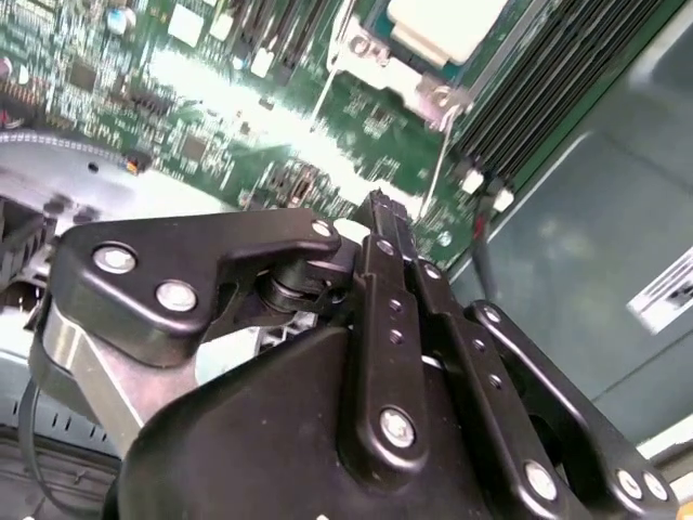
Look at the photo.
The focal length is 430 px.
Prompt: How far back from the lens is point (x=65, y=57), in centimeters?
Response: 19.9 centimeters

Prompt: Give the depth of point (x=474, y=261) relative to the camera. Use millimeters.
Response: 207 millimeters

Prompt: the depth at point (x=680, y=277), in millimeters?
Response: 138 millimeters

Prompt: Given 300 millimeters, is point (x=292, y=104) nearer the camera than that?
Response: yes

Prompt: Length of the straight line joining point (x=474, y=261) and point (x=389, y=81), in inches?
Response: 3.7 inches

